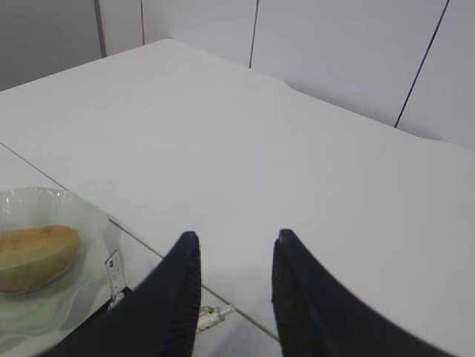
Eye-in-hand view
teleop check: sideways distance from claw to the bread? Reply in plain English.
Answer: Maybe 213 millimetres left.
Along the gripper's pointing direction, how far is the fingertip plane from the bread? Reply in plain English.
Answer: 228 millimetres.
